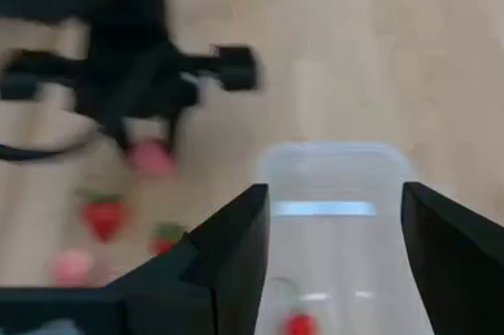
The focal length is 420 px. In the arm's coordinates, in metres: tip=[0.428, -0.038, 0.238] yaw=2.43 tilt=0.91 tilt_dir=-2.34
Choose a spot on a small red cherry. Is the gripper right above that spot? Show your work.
Small red cherry: pixel (299, 326)
Spot straight below the gripper: (286, 321)
Gap right in the picture ≈ 0.008 m
Gap up in the picture ≈ -0.006 m
Picture right, in the arm's axes = (cos(yaw), sin(yaw)) = (cos(2.43), sin(2.43)) = (-0.757, 0.653)
Picture up, in the arm's axes = (-sin(yaw), cos(yaw)) = (-0.653, -0.757)
Move = gap right × picture right + gap up × picture up = 0.008 × (-0.757, 0.653) + (-0.006) × (-0.653, -0.757) = (-0.002, 0.010) m
New position = tip + move = (0.428, -0.038) + (-0.002, 0.010) = (0.426, -0.028) m
Length of the move = √((-0.002)² + 0.010²) = 0.010 m
Lined up (within 0.02 m)? 0.010 < 0.02, so yes
